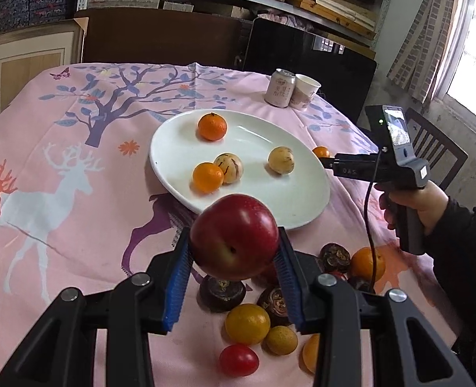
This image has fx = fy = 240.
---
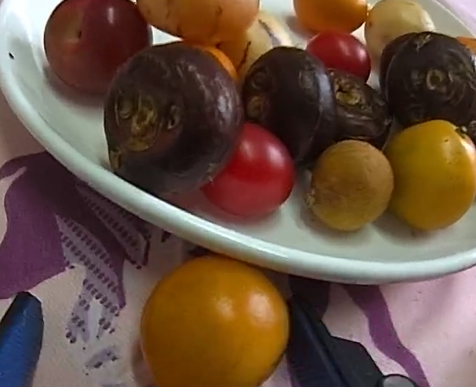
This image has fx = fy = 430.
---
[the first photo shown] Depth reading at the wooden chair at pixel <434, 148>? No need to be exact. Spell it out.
Seventy-six centimetres.

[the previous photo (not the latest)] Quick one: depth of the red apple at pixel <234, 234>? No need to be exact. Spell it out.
Ten centimetres.

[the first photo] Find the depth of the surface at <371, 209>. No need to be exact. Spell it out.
Thirty-seven centimetres.

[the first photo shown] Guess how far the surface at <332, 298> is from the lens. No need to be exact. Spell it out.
Seven centimetres.

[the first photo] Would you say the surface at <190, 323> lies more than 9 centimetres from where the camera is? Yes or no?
Yes.

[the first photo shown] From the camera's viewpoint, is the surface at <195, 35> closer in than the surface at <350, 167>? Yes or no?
No.

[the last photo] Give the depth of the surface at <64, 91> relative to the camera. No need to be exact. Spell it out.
Fifteen centimetres.

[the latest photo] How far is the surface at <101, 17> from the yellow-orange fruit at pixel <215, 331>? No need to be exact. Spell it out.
Eleven centimetres.

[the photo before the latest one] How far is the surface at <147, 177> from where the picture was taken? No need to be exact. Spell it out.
Thirty centimetres.

